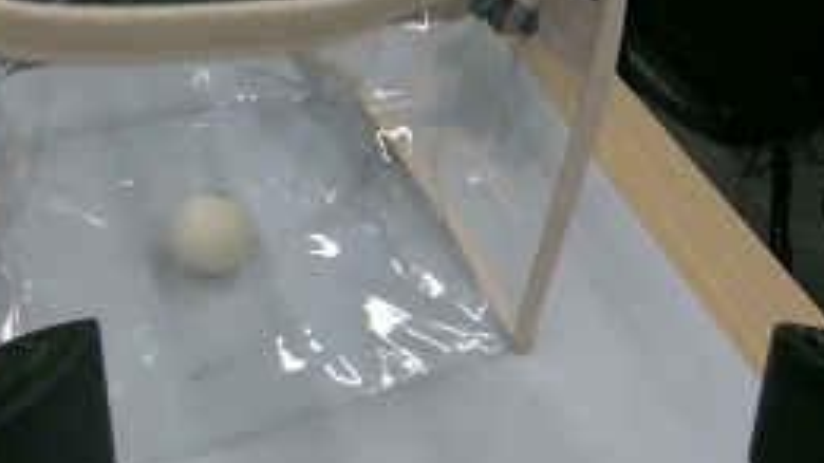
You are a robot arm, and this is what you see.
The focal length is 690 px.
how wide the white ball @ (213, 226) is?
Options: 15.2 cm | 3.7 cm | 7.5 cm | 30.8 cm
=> 3.7 cm
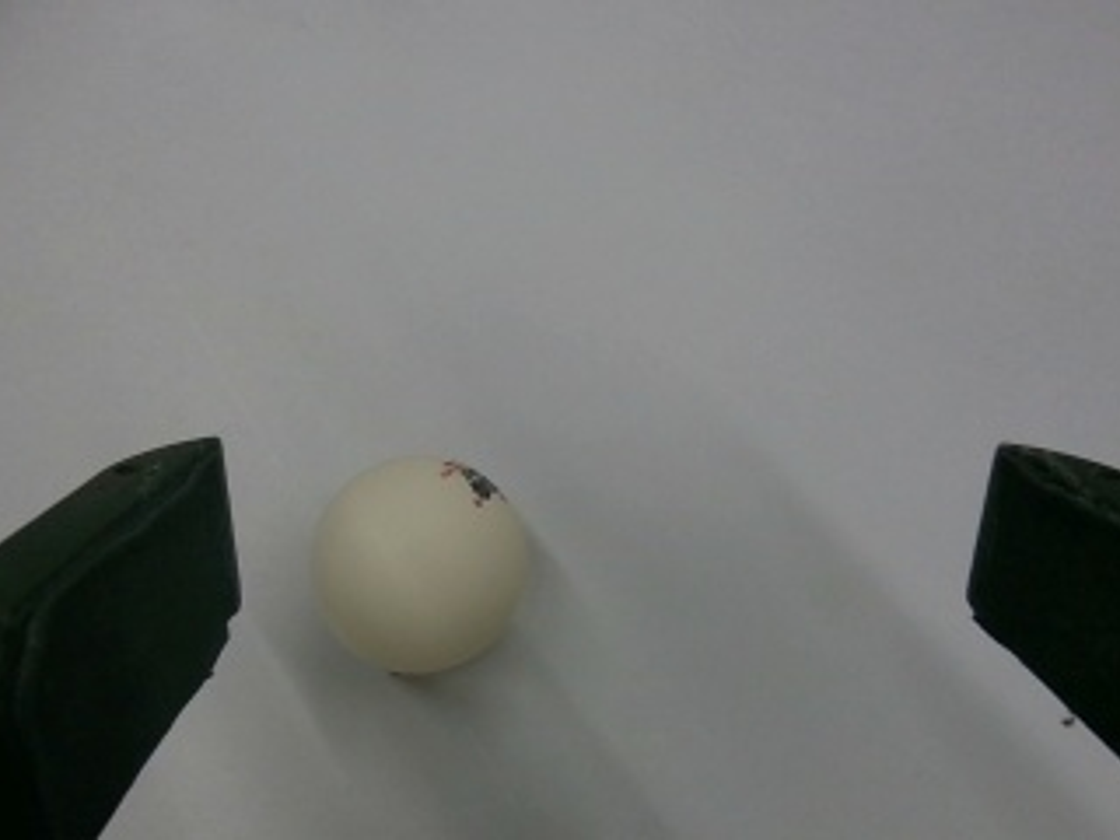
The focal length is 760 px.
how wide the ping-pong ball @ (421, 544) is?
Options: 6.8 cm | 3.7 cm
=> 3.7 cm
